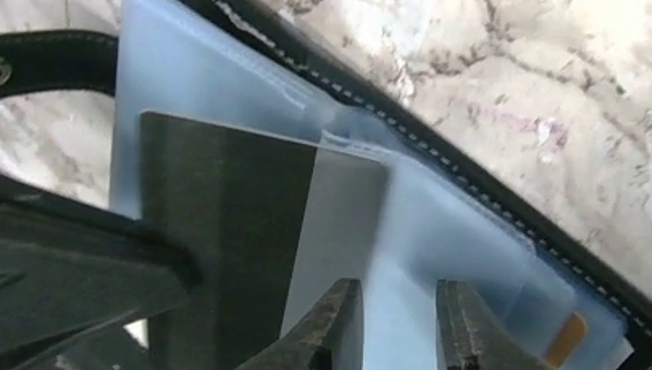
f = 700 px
1. the surface at (402,244) or the surface at (644,76) nearer to camera
the surface at (644,76)
2. depth of the surface at (234,241)
Give it in cm. Roughly is fine. Don't use digits.
seventeen centimetres
3. I'd like the distance from the camera to the surface at (275,25). Give it in cm. Roughly is fine. Don't use digits.
sixteen centimetres
4. Is the surface at (476,343) further back in the scene than the surface at (525,54)?
no
